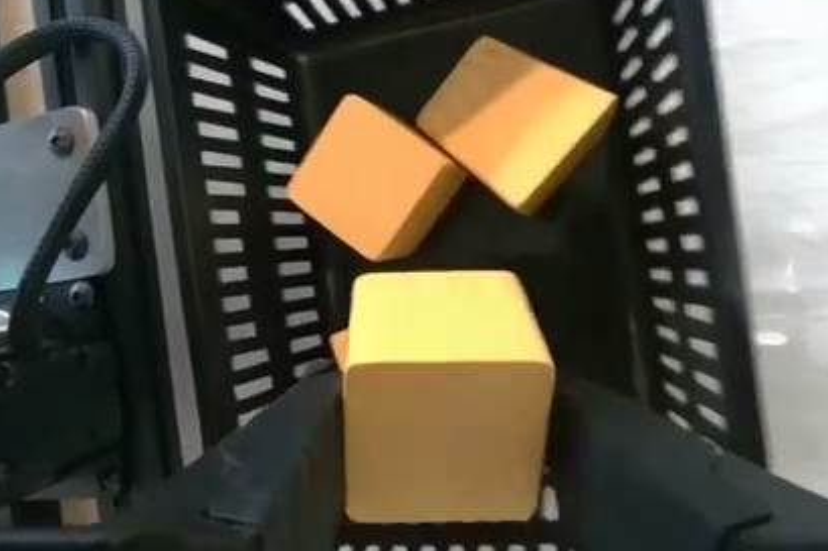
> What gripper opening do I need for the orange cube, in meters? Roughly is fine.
~0.03 metres
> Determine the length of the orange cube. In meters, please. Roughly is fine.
~0.04 metres
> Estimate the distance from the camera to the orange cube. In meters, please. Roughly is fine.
~0.09 metres
